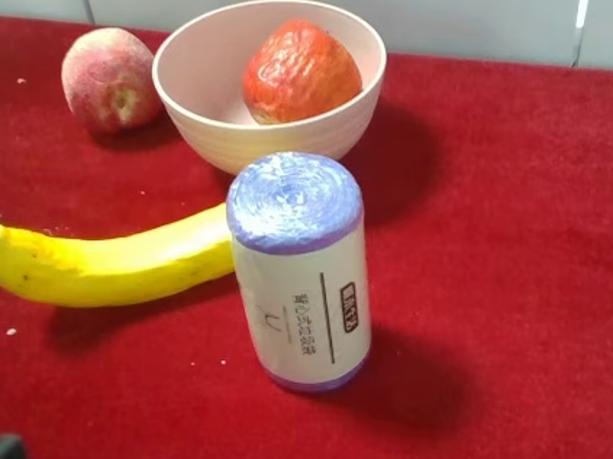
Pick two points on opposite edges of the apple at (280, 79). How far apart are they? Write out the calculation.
True size: about 7.0 cm
Edge pixels: (244, 98), (344, 48)
Apparent size = sqrt((344 - 244)^2 + (98 - 48)^2) = 112 px
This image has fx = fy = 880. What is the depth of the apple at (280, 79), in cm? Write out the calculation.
Distance from the camera = focal length * true size / apparent size = 880 * 7.0 / 112 = 55.0 cm
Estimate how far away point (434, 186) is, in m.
0.556
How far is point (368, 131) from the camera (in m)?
0.598
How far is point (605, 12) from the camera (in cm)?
62.5
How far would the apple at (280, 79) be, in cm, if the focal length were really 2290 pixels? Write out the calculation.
Distance from the camera = focal length * true size / apparent size = 2290 * 7.0 / 112 = 143.1 cm
